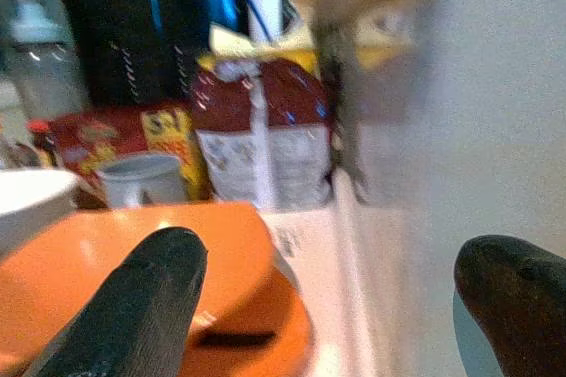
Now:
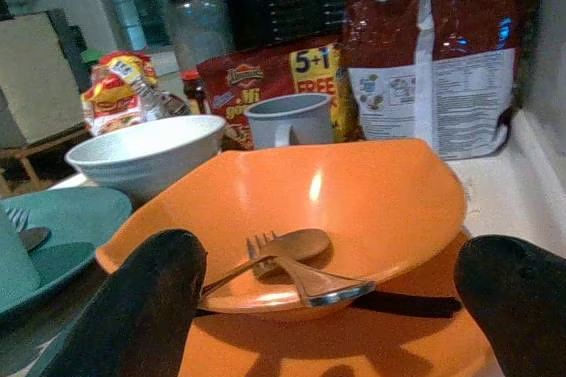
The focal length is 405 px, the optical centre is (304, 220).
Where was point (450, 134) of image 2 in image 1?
[286, 190]
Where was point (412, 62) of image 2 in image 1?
[251, 132]
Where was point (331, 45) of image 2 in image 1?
[182, 112]
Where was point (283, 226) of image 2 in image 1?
hidden
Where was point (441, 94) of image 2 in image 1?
[276, 158]
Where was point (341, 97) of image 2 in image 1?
[193, 156]
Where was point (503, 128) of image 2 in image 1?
[327, 186]
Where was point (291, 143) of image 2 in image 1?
[144, 201]
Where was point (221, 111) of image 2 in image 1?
[74, 166]
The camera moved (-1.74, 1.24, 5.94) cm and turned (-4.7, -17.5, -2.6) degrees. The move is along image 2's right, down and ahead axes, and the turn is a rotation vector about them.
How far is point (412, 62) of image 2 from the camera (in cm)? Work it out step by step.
Match in image 1: (251, 132)
Lens distortion: small
With the camera's turn undone = (251, 132) rotated by (4.7, 17.5, 2.6) degrees = (381, 96)
Parallax in y = 96 - 62 = 34 px
Pixels from centre = 96 - 220 = -124 px
Depth = (focal length * move down - pixels from centre * move ahead) / parallax = (405 * 1.24 - (-124) * 5.94) / 34 = (502.2 - (-736.56)) / 34 = 1238.76 / 34 = 36.4 cm
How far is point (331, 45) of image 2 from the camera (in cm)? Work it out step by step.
Match in image 1: (182, 112)
Lens distortion: small
With the camera's turn undone = (182, 112) rotated by (4.7, 17.5, 2.6) degrees = (313, 78)
Parallax in y = 78 - 45 = 33 px
Pixels from centre = 78 - 220 = -142 px
Depth = (focal length * move down - pixels from centre * move ahead) / parallax = (405 * 1.24 - (-142) * 5.94) / 33 = (502.2 - (-843.48)) / 33 = 1345.68 / 33 = 40.8 cm
